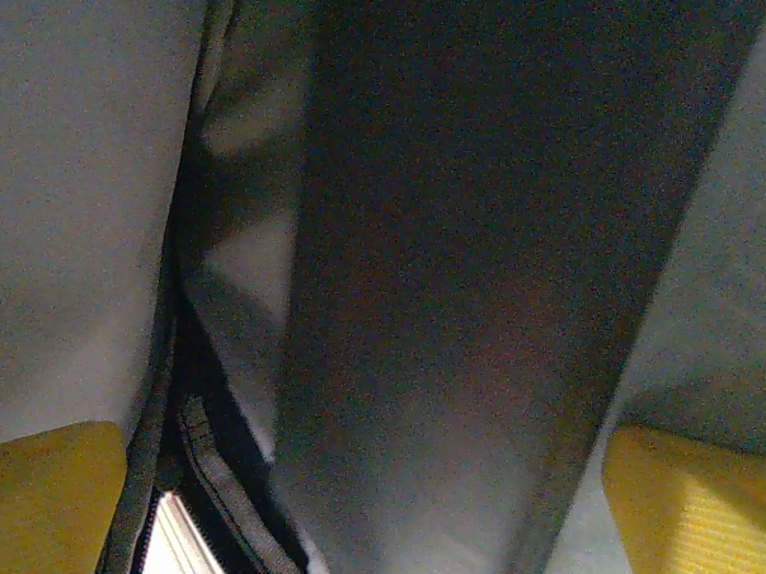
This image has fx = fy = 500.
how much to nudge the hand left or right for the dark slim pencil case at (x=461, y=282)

right by 2.1 cm

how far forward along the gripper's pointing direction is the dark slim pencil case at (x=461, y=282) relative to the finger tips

about 2.8 cm

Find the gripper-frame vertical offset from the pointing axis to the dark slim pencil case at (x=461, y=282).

up by 2.0 cm

